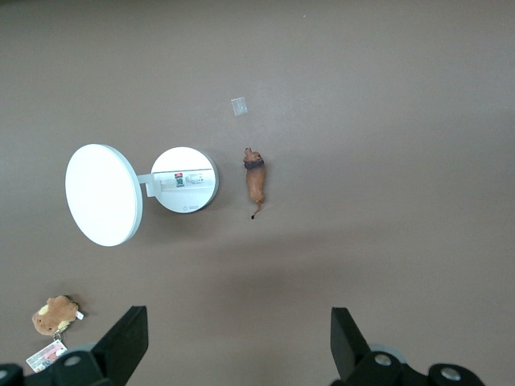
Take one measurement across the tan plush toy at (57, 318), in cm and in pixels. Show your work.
Real size ~ 5.9 cm
Edge pixels: (44, 305), (66, 326)
Size in pixels = sqrt((66 - 44)**2 + (326 - 305)**2) = 30 px
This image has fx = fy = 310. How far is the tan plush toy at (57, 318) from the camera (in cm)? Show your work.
Depth = focal length * real size / size in pixels = 310 * 5.9 / 30 = 61.0 cm
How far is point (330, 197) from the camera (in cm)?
57.2
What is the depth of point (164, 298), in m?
0.612
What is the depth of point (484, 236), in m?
0.563
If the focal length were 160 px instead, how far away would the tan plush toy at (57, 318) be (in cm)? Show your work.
Depth = focal length * real size / size in pixels = 160 * 5.9 / 30 = 31.5 cm
